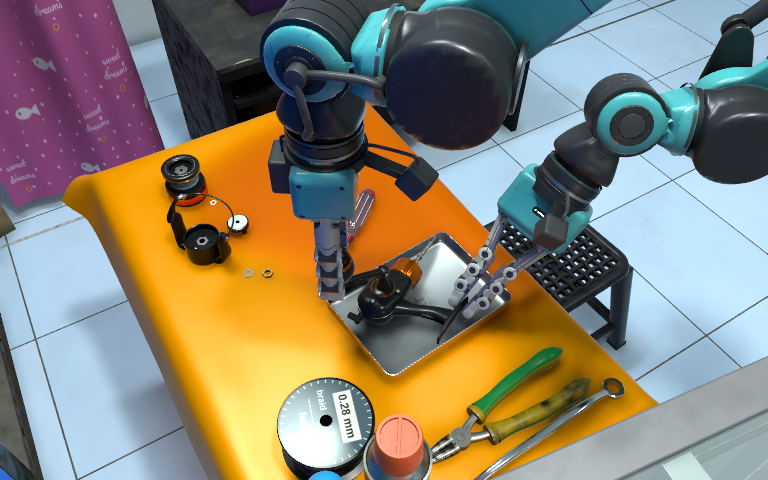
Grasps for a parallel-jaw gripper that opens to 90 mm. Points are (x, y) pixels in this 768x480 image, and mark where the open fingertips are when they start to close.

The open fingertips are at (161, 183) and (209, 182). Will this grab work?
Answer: Yes

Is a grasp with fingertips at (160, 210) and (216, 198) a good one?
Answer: No

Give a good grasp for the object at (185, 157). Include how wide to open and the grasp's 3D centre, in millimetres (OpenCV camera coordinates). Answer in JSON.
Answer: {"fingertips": [[159, 190], [211, 177]], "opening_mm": 70, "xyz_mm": [-266, -75, 866]}

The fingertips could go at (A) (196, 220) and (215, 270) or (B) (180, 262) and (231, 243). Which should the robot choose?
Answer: B

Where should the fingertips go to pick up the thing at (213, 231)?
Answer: [[175, 265], [234, 224]]

